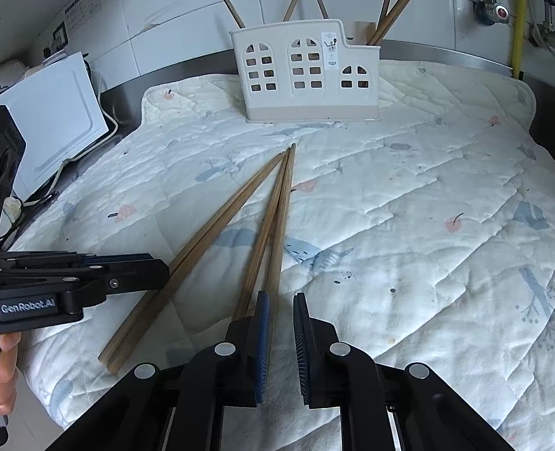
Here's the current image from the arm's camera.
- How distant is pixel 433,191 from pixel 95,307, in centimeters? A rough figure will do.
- 28 centimeters
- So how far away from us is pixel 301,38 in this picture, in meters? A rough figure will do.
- 0.26 meters
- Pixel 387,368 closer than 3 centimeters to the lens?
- No
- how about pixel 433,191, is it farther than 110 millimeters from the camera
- Yes
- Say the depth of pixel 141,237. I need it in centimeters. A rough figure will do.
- 20 centimeters
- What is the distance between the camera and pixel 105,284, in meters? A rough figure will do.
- 0.11 meters
